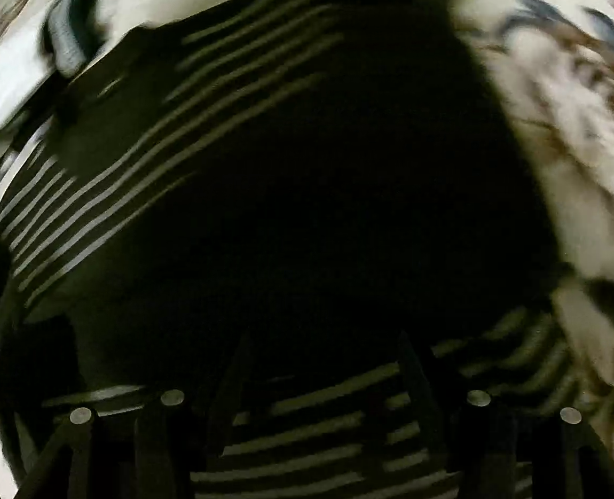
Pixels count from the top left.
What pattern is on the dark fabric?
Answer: It has thin, light stripes across parts of it.
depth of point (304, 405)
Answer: The camera is 176 mm from point (304, 405).
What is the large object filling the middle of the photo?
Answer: It is a dark piece of cloth, possibly a garment.
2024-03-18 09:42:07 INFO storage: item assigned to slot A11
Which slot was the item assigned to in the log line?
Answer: The item was assigned to slot A11.
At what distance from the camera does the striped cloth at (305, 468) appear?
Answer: I'd estimate 169 mm.
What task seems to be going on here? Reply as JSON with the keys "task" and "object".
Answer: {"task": "handling or folding fabric", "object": "dark cloth"}
